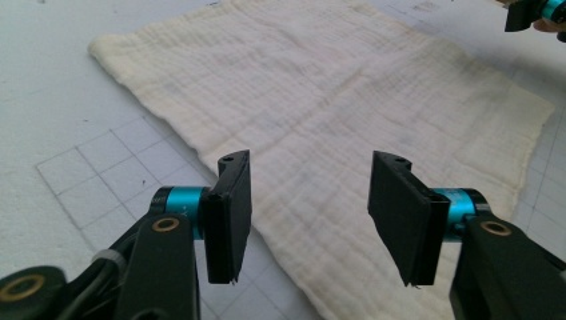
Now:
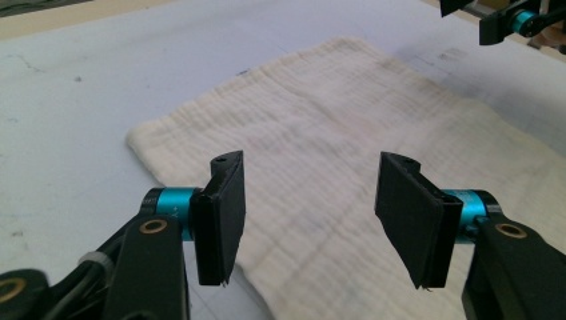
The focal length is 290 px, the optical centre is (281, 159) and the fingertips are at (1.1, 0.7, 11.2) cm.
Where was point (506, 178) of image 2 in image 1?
[466, 99]
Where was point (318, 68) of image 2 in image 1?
[290, 7]
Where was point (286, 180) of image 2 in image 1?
[248, 89]
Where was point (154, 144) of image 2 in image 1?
[117, 53]
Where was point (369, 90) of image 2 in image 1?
[339, 26]
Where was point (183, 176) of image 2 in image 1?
[144, 78]
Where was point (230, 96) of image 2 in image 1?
[198, 22]
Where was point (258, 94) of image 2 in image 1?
[227, 22]
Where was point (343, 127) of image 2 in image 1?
[310, 52]
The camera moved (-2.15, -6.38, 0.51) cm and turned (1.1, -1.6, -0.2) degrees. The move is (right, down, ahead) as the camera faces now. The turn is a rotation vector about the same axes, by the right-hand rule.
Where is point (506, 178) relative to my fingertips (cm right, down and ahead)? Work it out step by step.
In image 1: (466, 99)
Lens distortion: small
Without the rotation = (466, 99) rotated by (-1.1, 1.6, 0.2) degrees = (477, 104)
Shift in y = 104 - 178 = -74 px
Pixels from centre = 104 - 159 = -55 px
Depth = (focal length × move down - pixels from centre × move ahead) / shift = (290 × (-6.38) - (-55) × 0.51) / (-74) = (-1850.2 - (-28.05)) / (-74) = -1822.15 / (-74) = 24.6 cm
Right of the camera ≈ 19.3 cm
Down from the camera ≈ 1.6 cm
Offset = (right, down, depth) - fingertips = (19.3, 1.6, 24.6) - (1.1, 0.7, 11.2) = (18.2, 0.9, 13.4) cm
Between the fingers? no
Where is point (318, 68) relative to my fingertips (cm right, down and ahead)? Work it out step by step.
In image 1: (290, 7)
Lens distortion: small
Without the rotation = (290, 7) rotated by (-1.1, 1.6, 0.2) degrees = (299, 14)
Shift in y = 14 - 68 = -54 px
Pixels from centre = 14 - 159 = -145 px
Depth = (focal length × move down - pixels from centre × move ahead) / shift = (290 × (-6.38) - (-145) × 0.51) / (-54) = (-1850.2 - (-73.95)) / (-54) = -1776.25 / (-54) = 32.9 cm
Right of the camera = (x - centre x) × depth / focal length = (318 - 281) × 32.9 / 290 = 4.2 cm
Down from the camera = (y - centre y) × depth / focal length = (68 - 159) × 32.9 / 290 = -10.3 cm
Offset = (right, down, depth) - fingertips = (4.2, -10.3, 32.9) - (1.1, 0.7, 11.2) = (3.1, -11.0, 21.7) cm
Between the fingers? no
